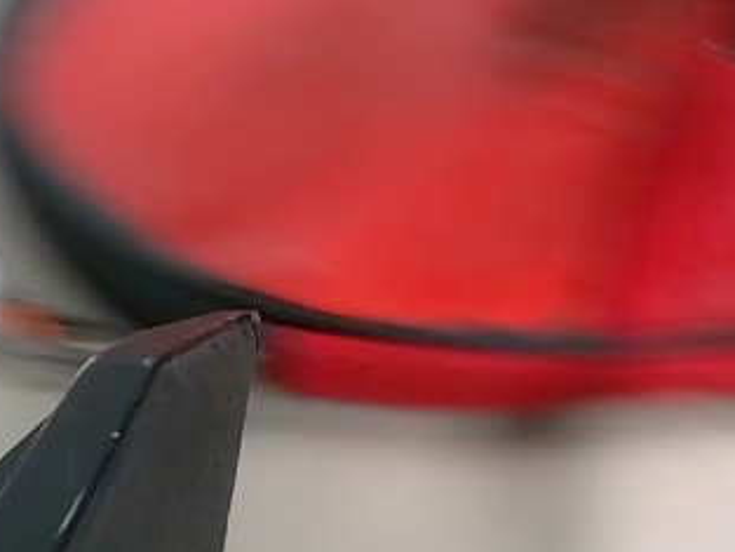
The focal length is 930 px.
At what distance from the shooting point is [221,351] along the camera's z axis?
3.71 inches

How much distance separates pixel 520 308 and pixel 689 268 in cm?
3.3

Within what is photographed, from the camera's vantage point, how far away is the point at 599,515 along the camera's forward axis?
15.2 cm

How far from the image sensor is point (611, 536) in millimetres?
150

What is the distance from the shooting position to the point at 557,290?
16.6 cm

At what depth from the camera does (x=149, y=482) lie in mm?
73

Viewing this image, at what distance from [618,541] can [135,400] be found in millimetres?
101

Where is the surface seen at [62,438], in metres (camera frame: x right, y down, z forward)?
(-0.022, 0.012, 0.072)

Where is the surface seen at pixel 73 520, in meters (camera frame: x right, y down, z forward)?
(-0.019, 0.016, 0.064)

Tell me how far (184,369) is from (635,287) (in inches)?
4.13

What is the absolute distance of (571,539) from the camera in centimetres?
15.0

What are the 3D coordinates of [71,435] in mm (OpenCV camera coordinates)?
(-22, 12, 72)

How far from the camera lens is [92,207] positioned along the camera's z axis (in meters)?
0.17

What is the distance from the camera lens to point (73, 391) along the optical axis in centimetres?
7.7

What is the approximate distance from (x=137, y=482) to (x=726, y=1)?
0.595 ft

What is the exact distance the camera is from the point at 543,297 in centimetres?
16.5
